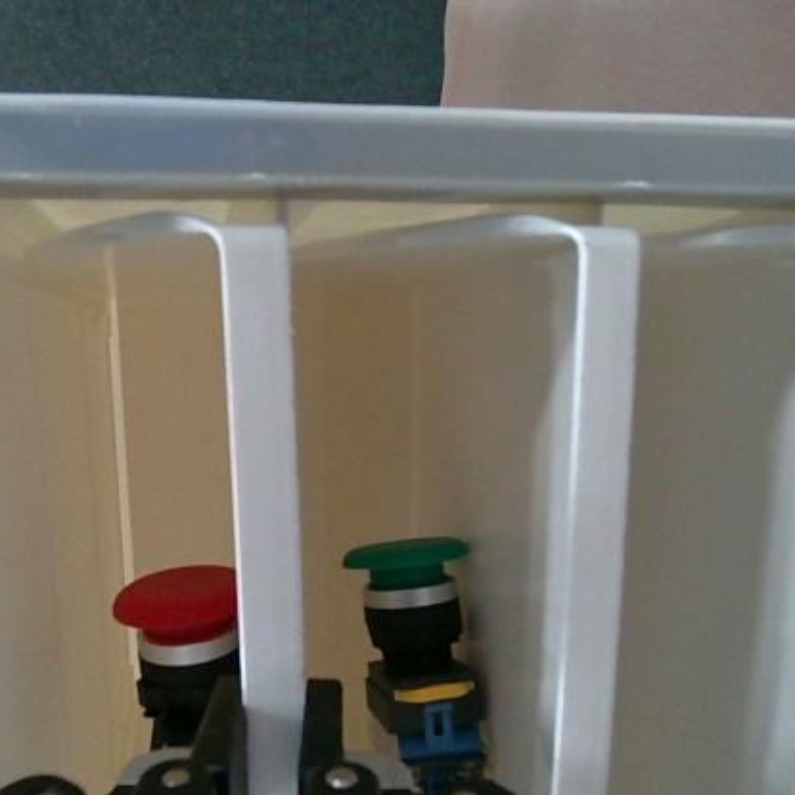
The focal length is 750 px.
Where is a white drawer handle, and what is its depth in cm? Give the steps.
Pixel: (259, 558)
Edges: (237, 574), (302, 570)
Span in the image = √((302 - 237)² + (574 - 570)²) = 65 px
Actual span ≈ 1.2 cm
Depth = focal length × actual span / span in the image = 750 × 1.2 / 65 = 13.8 cm
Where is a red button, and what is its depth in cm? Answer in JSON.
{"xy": [179, 640], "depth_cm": 20.5}
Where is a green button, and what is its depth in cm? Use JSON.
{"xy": [412, 640], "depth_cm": 22.6}
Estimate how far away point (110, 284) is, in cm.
25.5
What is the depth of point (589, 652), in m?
0.153
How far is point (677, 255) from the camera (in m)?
0.183
